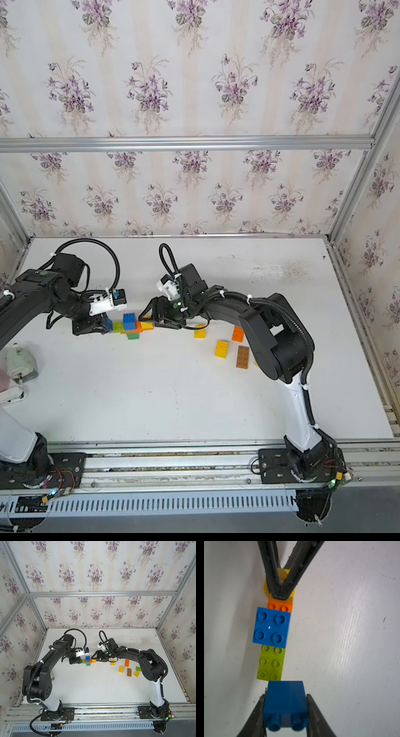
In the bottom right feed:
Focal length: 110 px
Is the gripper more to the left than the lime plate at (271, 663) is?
No.
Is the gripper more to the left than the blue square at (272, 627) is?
No.
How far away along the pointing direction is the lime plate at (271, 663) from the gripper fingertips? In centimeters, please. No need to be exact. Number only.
5
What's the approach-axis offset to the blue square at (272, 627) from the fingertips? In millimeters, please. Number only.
45
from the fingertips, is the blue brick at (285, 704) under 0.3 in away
No.
